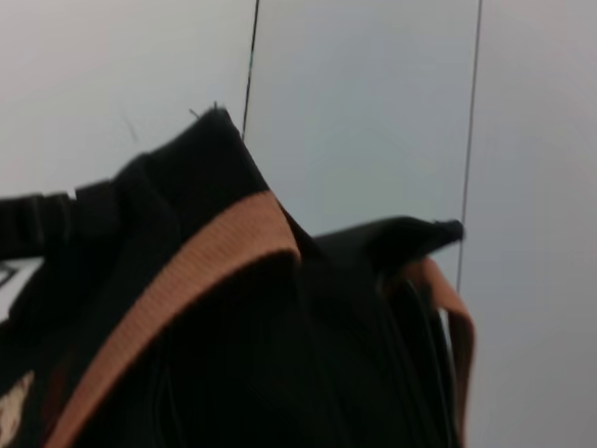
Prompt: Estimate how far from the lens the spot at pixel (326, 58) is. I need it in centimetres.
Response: 69.5

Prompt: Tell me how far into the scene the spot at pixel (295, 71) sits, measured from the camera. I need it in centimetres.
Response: 72.3

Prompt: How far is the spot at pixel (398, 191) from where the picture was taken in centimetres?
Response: 60.9

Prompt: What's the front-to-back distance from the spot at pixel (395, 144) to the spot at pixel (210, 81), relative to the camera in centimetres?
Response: 14.4

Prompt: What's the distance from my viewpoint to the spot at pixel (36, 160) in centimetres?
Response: 69.7

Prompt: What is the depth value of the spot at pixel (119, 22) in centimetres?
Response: 72.1

